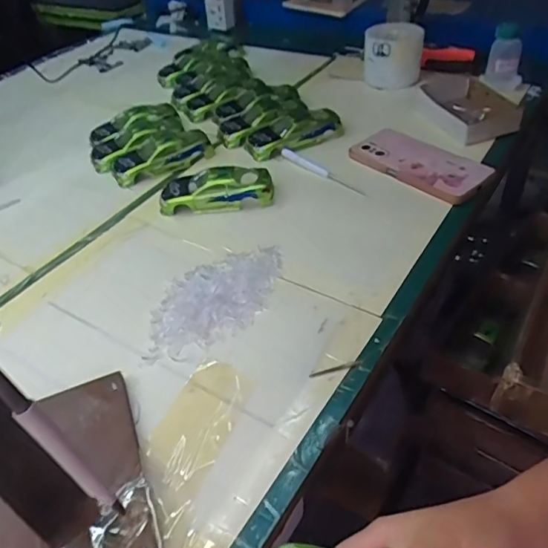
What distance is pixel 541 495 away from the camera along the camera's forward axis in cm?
27.9

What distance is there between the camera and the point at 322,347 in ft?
1.360

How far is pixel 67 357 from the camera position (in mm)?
429

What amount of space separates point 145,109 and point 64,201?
0.173 m

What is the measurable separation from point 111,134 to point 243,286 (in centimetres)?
34.3

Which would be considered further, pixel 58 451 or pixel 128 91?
pixel 128 91

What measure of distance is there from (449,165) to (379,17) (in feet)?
1.148

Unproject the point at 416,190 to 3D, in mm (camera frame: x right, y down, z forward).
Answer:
(156, -91, 554)

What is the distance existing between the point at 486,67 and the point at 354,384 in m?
0.510

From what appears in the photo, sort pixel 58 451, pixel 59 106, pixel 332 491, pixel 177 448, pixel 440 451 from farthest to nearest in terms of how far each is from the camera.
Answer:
1. pixel 332 491
2. pixel 59 106
3. pixel 440 451
4. pixel 177 448
5. pixel 58 451

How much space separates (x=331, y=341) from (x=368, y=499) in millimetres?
688

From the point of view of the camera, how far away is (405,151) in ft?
1.866

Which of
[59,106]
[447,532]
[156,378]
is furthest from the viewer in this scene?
[59,106]

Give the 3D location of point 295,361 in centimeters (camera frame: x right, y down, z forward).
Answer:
(1.8, 7.0, 40.7)

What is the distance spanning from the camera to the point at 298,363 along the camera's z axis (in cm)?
40.4

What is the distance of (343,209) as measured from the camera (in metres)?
0.559

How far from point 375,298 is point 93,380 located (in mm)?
242

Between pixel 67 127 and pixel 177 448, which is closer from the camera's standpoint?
pixel 177 448

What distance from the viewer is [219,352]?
416mm

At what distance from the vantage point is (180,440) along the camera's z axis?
0.364 m

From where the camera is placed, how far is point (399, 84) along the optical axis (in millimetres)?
720

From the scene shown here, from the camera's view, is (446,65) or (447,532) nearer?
(447,532)

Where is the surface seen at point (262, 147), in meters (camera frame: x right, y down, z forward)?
(-0.014, -0.155, 0.619)
